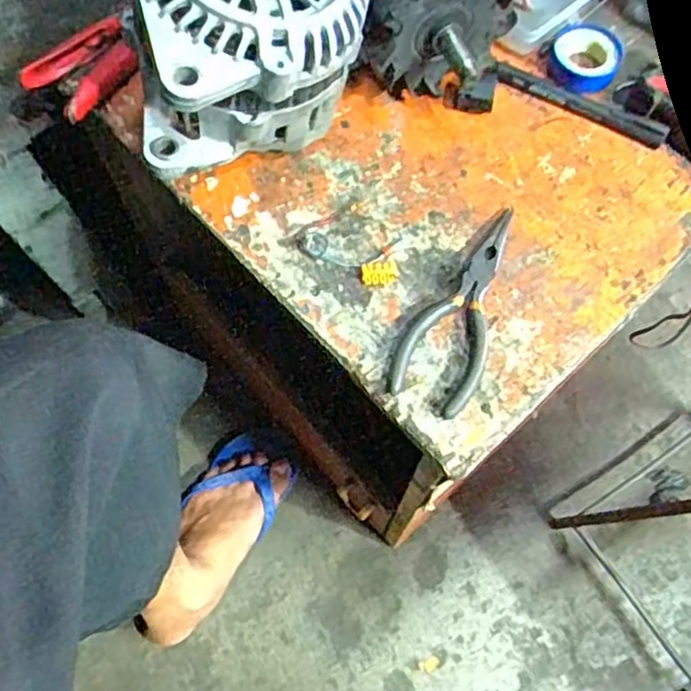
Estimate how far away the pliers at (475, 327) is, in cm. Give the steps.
Edge pixels: (510, 209), (392, 394)
Physical span across the view ≈ 13.9 cm
Span in the image = √((510 − 392)² + (394 − 209)²) = 219 px
Focal length ≈ 690 px
Depth = focal length × physical span / span in the image = 690 × 13.9 / 219 = 43.8 cm
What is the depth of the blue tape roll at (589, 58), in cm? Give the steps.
Edge pixels: (547, 58), (623, 58)
Physical span across the view ≈ 5.6 cm
Span in the image = 623 − 547 = 76 px
Depth = focal length × physical span / span in the image = 690 × 5.6 / 76 = 50.8 cm
